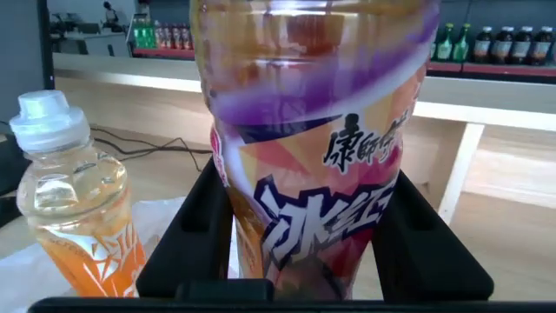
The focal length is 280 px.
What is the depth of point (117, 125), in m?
0.68
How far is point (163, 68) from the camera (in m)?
0.51
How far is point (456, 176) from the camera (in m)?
0.35
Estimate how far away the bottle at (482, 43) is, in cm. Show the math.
True size: about 19.9 cm
Edge pixels: (479, 63), (486, 26)
Apparent size = sqrt((486 - 479)^2 + (63 - 26)^2) = 38 px
Depth = focal length * true size / apparent size = 280 * 19.9 / 38 = 146.6 cm
